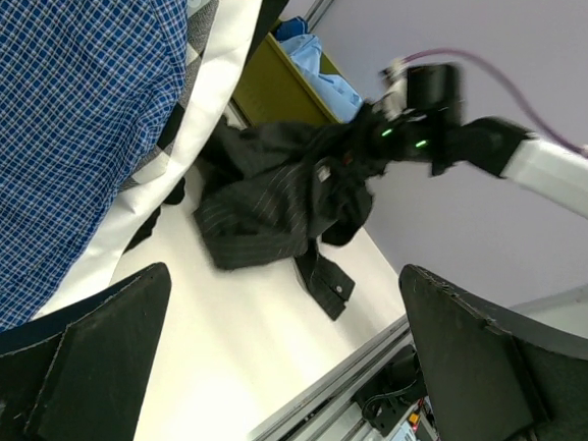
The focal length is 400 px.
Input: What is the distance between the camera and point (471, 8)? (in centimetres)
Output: About 78.3 centimetres.
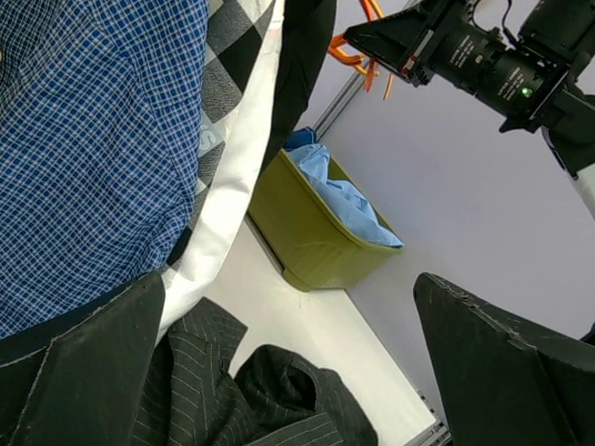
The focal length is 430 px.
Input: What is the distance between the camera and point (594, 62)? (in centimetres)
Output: About 76.9 centimetres.
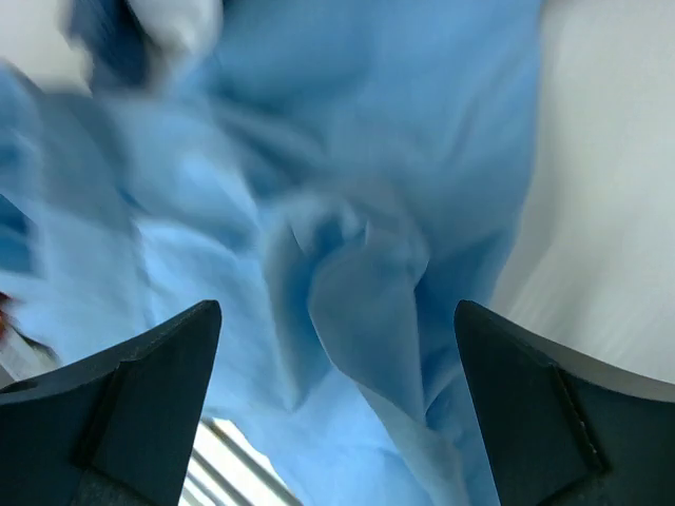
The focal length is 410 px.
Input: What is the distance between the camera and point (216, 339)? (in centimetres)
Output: About 14.8 centimetres.
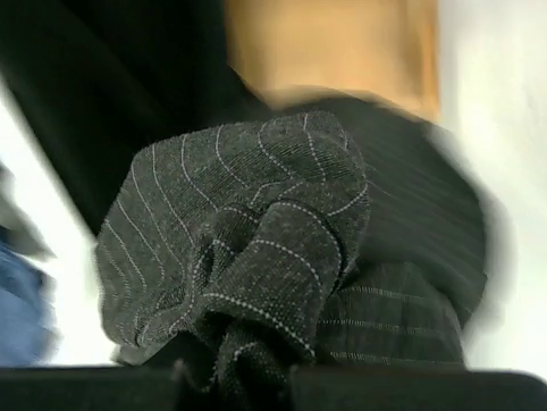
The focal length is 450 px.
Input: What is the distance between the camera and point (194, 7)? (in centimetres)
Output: About 37.6 centimetres.
